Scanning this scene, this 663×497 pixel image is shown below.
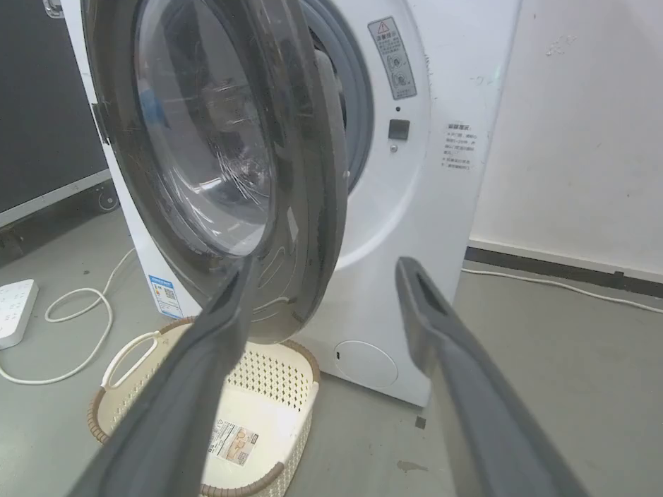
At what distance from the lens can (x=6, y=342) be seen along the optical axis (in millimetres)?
729

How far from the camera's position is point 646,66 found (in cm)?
66.2

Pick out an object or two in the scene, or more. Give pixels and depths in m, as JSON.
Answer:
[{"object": "small dark latch socket", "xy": [398, 129], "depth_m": 0.396}, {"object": "grey-blue rubber gasket", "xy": [354, 122], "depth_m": 0.410}]

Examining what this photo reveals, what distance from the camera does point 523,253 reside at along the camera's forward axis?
3.070ft

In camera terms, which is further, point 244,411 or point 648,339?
point 648,339

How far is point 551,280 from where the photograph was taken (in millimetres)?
923

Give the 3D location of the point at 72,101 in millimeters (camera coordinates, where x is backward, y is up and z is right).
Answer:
(-1050, 476, -836)

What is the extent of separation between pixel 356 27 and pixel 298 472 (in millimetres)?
614

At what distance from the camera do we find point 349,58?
0.378 metres

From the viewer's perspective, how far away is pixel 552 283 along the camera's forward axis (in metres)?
0.917

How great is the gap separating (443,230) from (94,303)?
0.889 meters

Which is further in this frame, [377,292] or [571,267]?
[571,267]

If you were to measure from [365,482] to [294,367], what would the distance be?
202 millimetres

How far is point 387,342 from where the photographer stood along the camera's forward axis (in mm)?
545

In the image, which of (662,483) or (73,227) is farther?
(73,227)

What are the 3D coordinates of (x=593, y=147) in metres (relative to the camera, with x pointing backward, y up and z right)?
(-0.764, 0.222, 0.577)

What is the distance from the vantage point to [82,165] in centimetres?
113.2

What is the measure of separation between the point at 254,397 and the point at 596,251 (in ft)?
2.880
